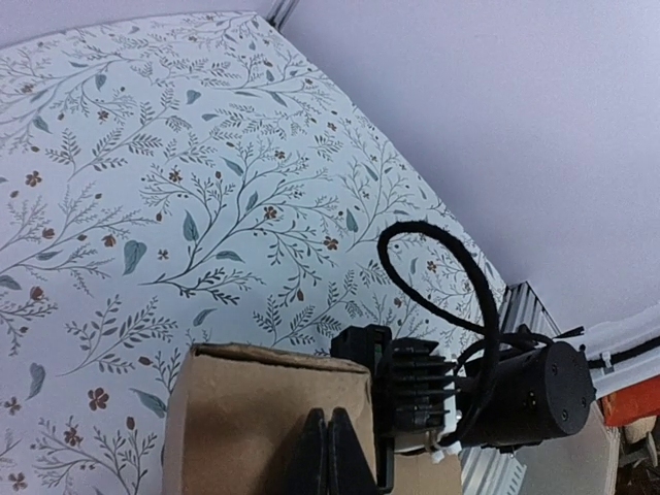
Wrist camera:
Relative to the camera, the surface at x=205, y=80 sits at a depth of 41.4 centimeters.
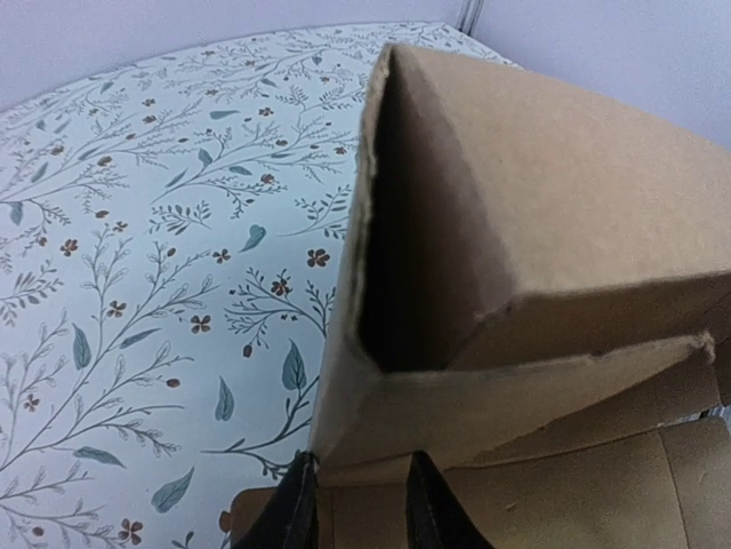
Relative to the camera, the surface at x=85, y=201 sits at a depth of 27.3 centimeters.
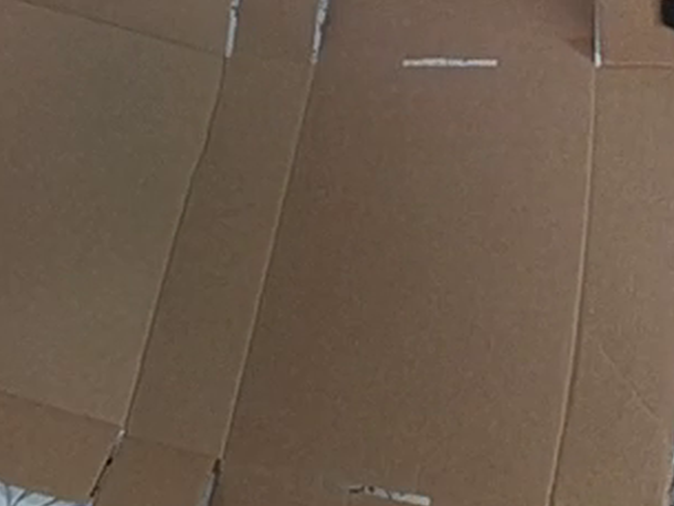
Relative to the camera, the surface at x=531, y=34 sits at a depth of 42.7 centimeters.
